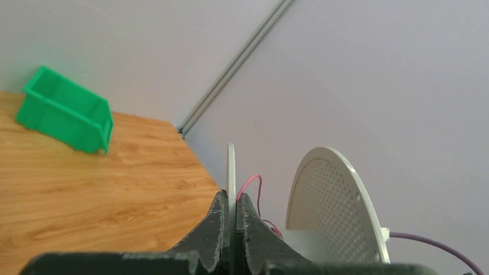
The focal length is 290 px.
Question: I'm wondering whether the green bin is less wide than 8 cm. Yes or no?
Answer: no

Question: Report the depth value at the green bin. Answer in centimeters. Tell me briefly.
Answer: Measured from the camera, the green bin is 54.3 cm away.

